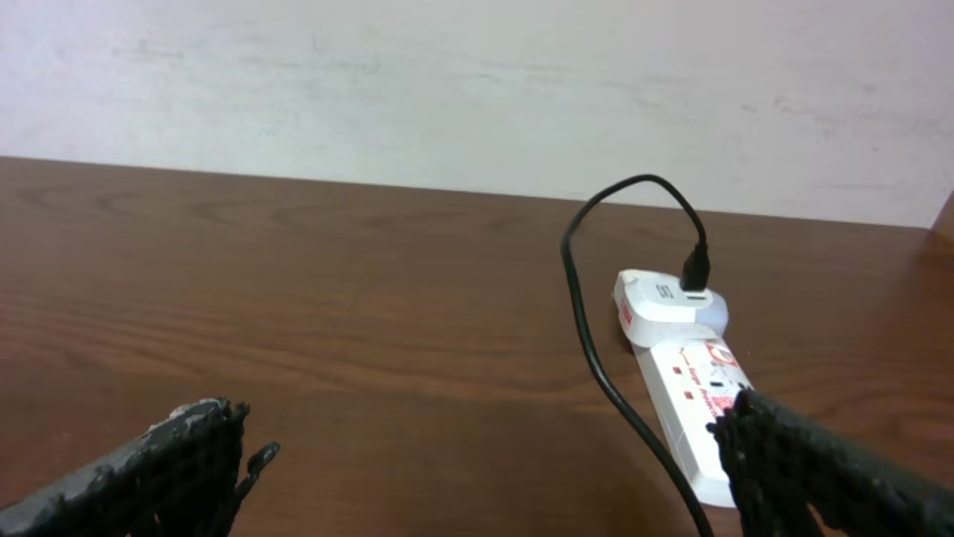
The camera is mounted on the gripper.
fingertips → the white adapter @ (674, 321): 272 millimeters
